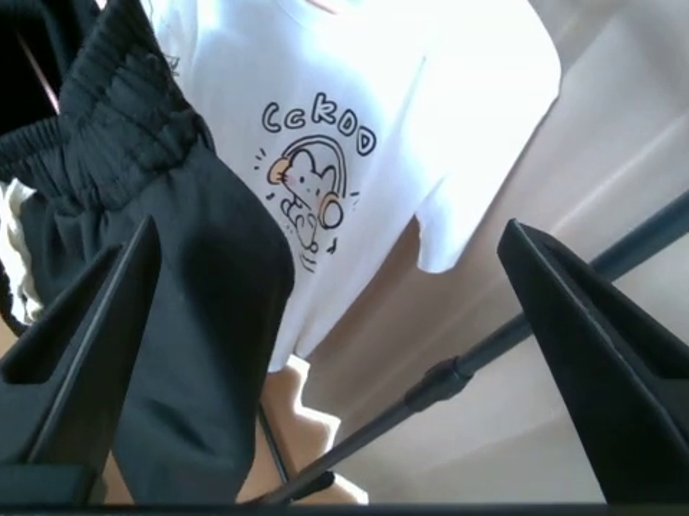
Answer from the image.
[request] Would you say the surface at (658, 96) is behind the surface at (259, 490), depth-wise, from the camera's view? True or false?
[reply] False
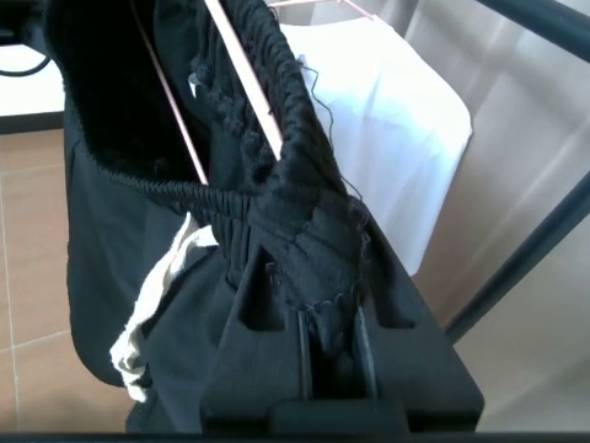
[request] Would you say the surface at (86, 387) is behind the surface at (357, 161), depth-wise, from the camera's view? True or false?
[reply] True
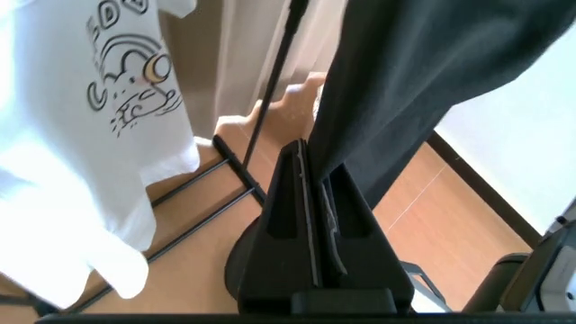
[request] Would you say the surface at (396, 197) is behind the surface at (56, 125), depth-wise, from the camera's view? True or false?
[reply] True
